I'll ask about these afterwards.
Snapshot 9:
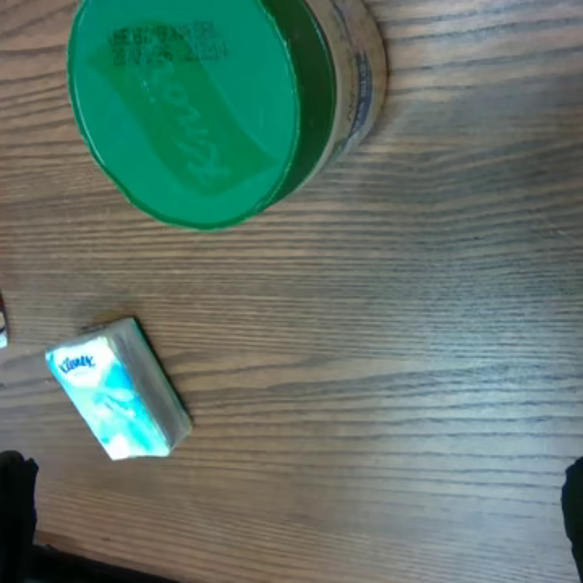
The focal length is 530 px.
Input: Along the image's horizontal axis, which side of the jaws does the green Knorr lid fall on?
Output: left
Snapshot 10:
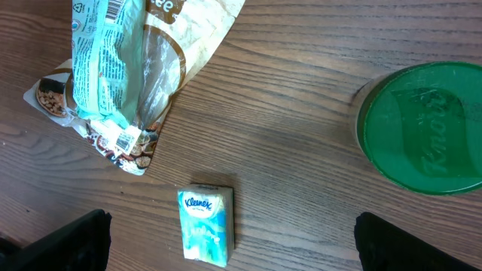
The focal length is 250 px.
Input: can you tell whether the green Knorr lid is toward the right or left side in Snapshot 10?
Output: right
